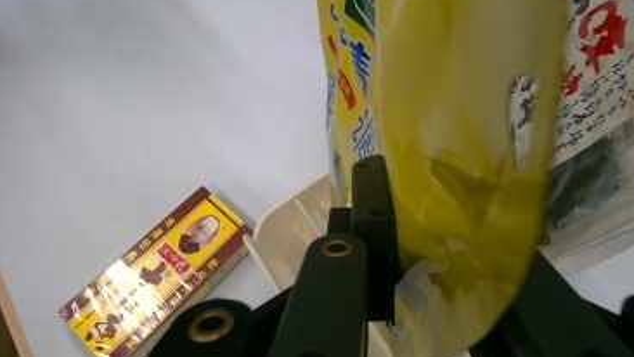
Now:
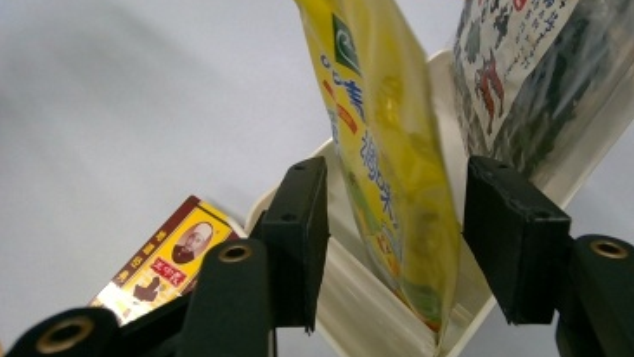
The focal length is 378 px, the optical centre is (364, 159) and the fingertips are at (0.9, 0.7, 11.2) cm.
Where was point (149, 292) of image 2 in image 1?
[155, 275]
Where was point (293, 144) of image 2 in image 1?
[304, 146]
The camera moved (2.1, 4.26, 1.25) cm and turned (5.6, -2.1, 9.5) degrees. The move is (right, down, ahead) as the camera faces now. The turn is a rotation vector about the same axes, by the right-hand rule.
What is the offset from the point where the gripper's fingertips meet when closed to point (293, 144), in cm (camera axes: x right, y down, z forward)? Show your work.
Same point in image 1: (304, 146)
Lens distortion: small
With the camera's turn undone = (304, 146) rotated by (-5.6, 2.1, -9.5) degrees = (320, 192)
Disparity in y = 192 - 144 = 48 px
Pixels from centre = 192 - 159 = 33 px
Depth = (focal length · move down - pixels from centre · move ahead) / disparity = (378 · 4.26 - 33 · 1.25) / 48 = (1610.28 - 41.25) / 48 = 1569.03 / 48 = 32.7 cm
Right of the camera = (x - centre x) · depth / focal length = (293 - 364) · 32.7 / 378 = -6.1 cm
Down from the camera = (y - centre y) · depth / focal length = (144 - 159) · 32.7 / 378 = -1.3 cm
From the fingertips = (right, down, depth) - fingertips = (-6.1, -1.3, 32.7) - (0.9, 0.7, 11.2) = (-7.0, -2.0, 21.5) cm
Between the fingers? no
